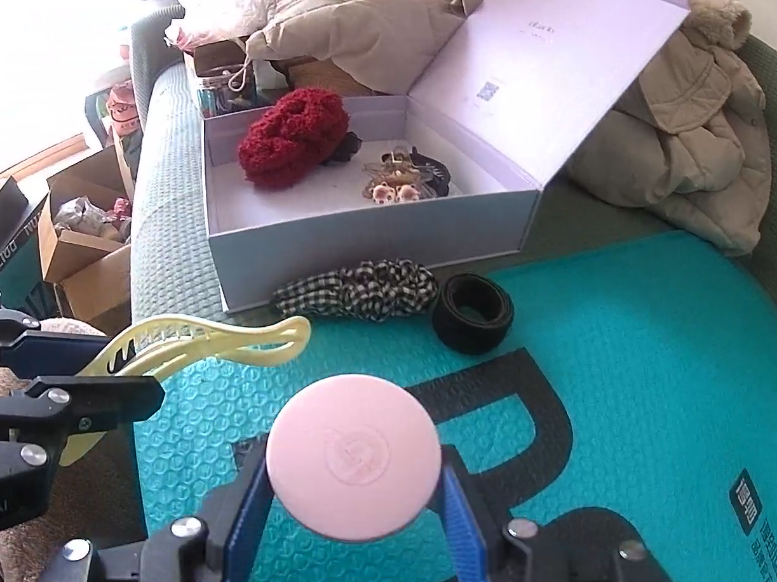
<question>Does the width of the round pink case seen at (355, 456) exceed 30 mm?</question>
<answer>Yep.</answer>
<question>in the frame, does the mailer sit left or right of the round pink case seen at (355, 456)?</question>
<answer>Right.</answer>
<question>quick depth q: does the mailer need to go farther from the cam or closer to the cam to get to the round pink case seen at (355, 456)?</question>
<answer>Closer.</answer>
